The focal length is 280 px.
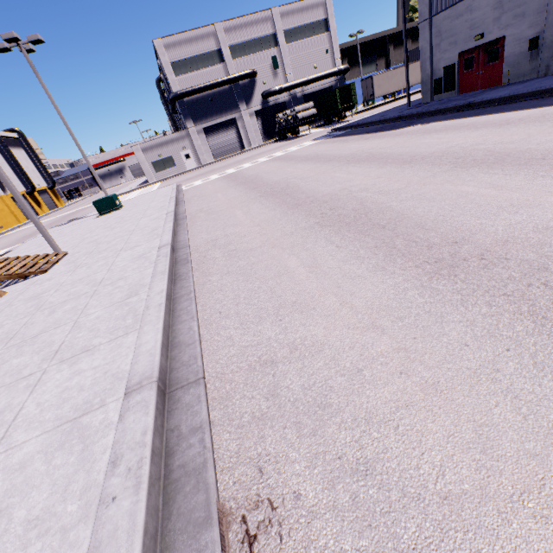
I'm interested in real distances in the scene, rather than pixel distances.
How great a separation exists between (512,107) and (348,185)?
878 cm

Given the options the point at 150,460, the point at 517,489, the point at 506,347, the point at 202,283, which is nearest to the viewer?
the point at 517,489

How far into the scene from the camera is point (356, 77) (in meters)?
52.9

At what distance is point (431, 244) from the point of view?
3994 mm

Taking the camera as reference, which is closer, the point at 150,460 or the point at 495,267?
the point at 150,460

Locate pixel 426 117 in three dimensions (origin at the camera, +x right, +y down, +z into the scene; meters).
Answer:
(8.50, -8.99, 15.67)

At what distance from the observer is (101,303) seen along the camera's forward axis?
503 centimetres

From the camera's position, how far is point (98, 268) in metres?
7.24

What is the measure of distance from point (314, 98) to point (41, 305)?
156ft

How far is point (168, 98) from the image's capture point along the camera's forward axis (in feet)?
120

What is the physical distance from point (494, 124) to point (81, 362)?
12992 millimetres

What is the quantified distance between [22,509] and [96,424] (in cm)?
65

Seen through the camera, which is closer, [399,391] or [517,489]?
[517,489]

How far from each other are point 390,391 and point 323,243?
10.7 feet

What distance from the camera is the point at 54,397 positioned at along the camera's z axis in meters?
3.04

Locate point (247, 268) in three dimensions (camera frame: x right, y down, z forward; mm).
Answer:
(-540, -153, 5156)

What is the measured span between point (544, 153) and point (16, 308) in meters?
12.0

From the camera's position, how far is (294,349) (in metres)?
2.99

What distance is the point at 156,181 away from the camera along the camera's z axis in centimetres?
3788

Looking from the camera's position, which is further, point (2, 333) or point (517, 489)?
point (2, 333)

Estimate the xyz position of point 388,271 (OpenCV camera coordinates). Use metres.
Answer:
(1.51, -0.06, 3.73)

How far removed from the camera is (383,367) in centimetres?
247

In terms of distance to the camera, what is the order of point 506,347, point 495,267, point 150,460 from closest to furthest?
point 150,460
point 506,347
point 495,267
